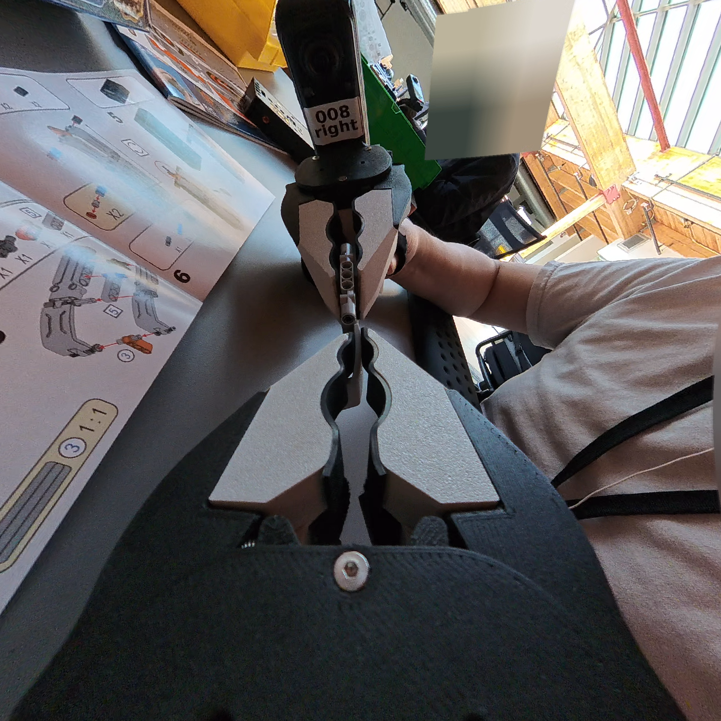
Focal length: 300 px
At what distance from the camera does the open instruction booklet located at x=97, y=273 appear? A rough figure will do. Around 12 cm.
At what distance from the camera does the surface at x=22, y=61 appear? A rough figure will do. Around 16 cm.
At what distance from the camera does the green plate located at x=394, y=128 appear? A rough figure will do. Around 75 cm.
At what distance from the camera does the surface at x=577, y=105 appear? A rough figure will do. Around 495 cm.
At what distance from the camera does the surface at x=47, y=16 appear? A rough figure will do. Around 19 cm.
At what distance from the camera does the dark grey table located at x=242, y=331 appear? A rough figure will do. Around 18 cm.
